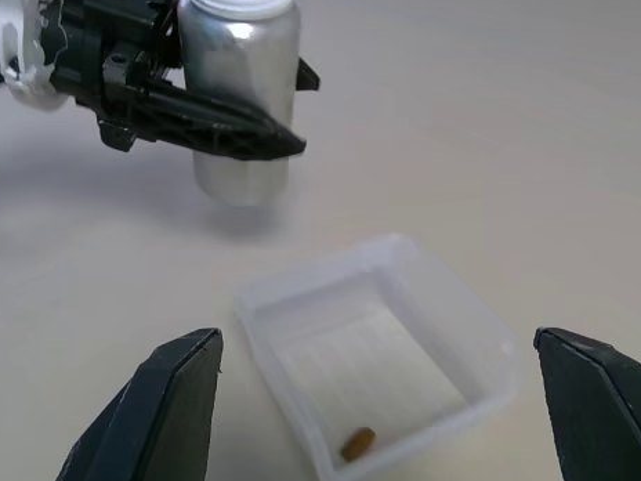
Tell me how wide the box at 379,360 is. 12.4cm.
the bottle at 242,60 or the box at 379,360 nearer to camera The bottle.
